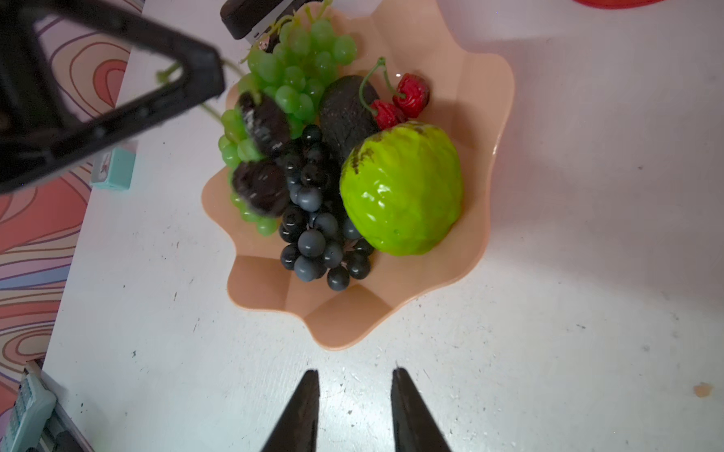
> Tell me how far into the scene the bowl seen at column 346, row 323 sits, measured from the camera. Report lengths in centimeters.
18.1 centimeters.
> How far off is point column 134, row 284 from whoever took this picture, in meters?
0.395 meters.
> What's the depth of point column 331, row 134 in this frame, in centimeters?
21.1 centimeters.
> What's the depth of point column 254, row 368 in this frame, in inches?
11.0 inches.
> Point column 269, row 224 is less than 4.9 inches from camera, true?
No.
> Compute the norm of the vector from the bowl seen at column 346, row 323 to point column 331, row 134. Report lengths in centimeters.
13.0 centimeters.
